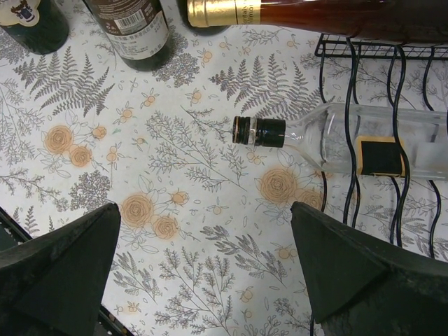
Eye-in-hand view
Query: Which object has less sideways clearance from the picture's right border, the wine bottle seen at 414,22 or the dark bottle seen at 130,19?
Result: the wine bottle
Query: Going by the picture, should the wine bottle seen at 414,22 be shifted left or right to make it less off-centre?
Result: left
